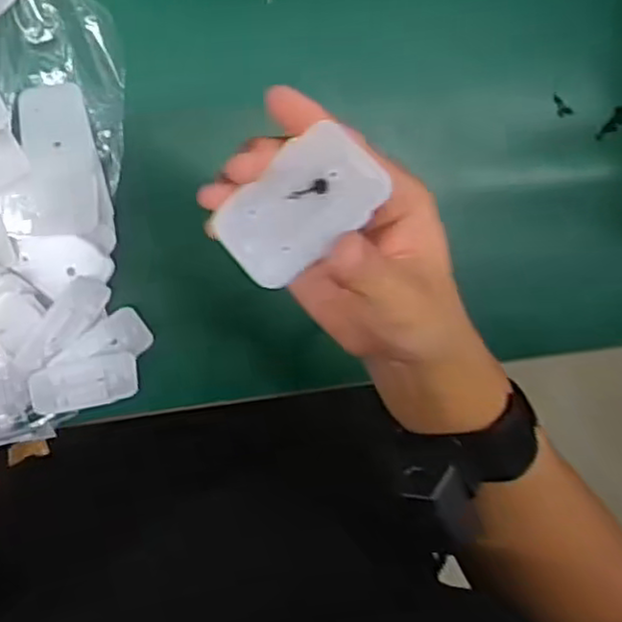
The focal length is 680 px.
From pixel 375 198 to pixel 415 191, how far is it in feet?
0.124

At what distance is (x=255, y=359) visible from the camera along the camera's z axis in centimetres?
48.5

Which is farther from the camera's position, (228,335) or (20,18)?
(228,335)

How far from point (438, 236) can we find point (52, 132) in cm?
23.8

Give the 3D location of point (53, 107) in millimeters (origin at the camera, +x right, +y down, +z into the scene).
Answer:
(-163, -130, 400)

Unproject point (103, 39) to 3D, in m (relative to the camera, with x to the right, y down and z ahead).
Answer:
(-0.134, -0.179, 0.412)

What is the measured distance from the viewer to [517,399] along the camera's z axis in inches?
16.17

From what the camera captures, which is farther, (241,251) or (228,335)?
(228,335)

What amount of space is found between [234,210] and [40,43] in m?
0.219

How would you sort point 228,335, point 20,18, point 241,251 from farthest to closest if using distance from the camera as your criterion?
point 228,335 > point 20,18 > point 241,251

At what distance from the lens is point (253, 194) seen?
0.289 meters

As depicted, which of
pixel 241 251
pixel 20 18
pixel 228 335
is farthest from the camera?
pixel 228 335

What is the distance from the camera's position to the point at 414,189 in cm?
32.0

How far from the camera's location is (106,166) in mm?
426

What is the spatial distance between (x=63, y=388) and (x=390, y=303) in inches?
9.05

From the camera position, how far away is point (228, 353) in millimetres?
489

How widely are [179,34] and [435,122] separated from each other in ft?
1.538

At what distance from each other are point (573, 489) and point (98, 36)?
15.20 inches

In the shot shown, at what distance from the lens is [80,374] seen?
42.9 centimetres

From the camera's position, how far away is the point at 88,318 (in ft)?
1.383

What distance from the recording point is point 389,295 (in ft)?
1.005

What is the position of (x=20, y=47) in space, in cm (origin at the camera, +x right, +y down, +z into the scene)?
(-18.4, -16.9, 39.2)
